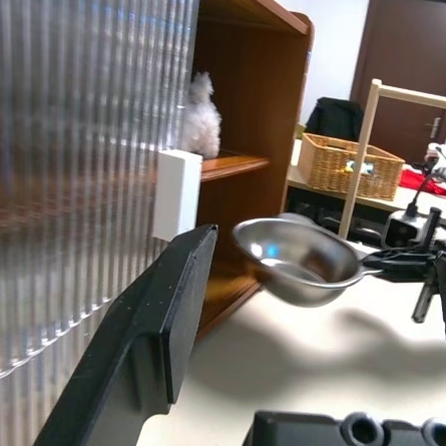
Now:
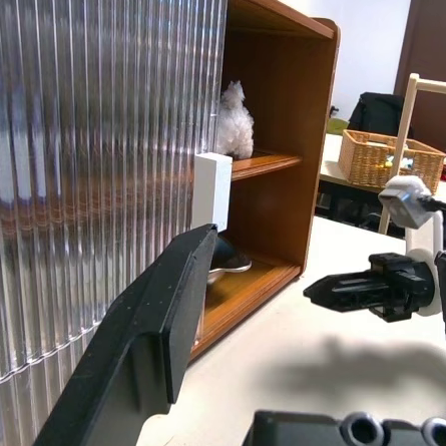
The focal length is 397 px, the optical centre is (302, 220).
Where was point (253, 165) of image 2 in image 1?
[219, 166]
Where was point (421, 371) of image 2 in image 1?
[396, 385]
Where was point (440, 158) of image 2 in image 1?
[399, 165]
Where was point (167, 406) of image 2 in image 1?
on the gripper
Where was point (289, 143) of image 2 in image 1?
[256, 144]
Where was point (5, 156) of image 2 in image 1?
out of view
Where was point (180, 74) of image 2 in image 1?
[145, 57]
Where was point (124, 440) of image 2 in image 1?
on the gripper
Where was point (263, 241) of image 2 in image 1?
[225, 247]
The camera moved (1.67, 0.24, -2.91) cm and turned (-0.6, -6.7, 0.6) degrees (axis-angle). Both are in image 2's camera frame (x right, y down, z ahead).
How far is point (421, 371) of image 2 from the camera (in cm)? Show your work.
Same point in image 1: (396, 385)
Lens distortion: small
Corrected for the turn = (396, 385) rotated by (0.6, 6.7, -0.6) degrees = (448, 385)
Disparity in x = 448 - 421 = 27 px
Pixels from centre = 448 - 302 = 146 px
Depth = (focal length × move right - pixels from centre × move ahead) / disparity = (397 × 1.67 - 146 × (-2.91)) / 27 = (662.99 - (-424.86)) / 27 = 1087.85 / 27 = 40.3 cm
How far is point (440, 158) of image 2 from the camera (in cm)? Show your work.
Same point in image 1: (399, 165)
Lens distortion: small
Corrected for the turn = (399, 165) rotated by (0.6, 6.7, -0.6) degrees = (449, 157)
Disparity in x = 449 - 440 = 9 px, too small to triangulate
Depth ≈ 117.7 cm
